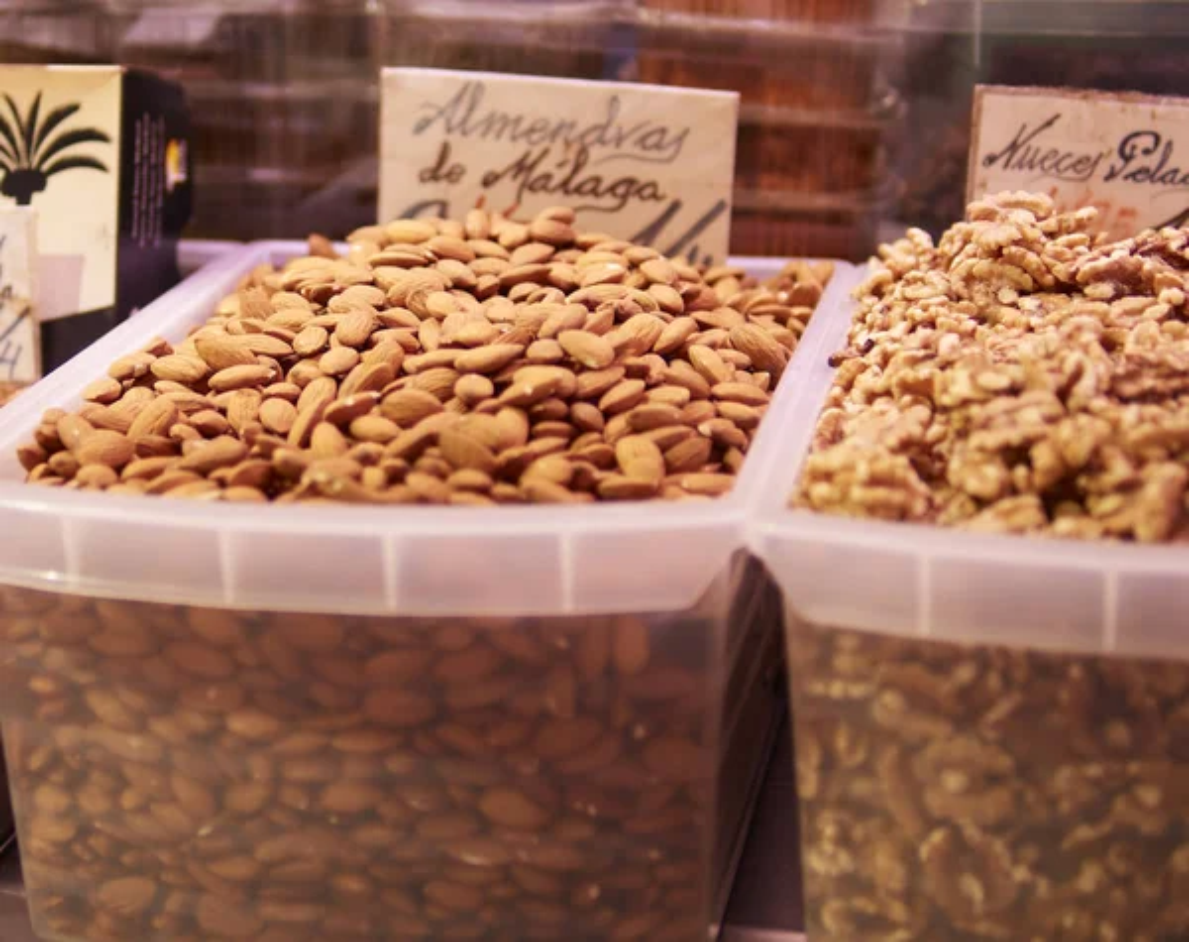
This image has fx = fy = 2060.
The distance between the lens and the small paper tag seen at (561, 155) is 79.1 cm.
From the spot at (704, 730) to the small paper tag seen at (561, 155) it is 28.7 cm.
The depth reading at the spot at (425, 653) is 57.0 cm.
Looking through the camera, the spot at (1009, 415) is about 57.6 cm away.
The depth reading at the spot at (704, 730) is 58.5 cm.
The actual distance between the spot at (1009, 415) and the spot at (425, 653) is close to 17.6 cm.
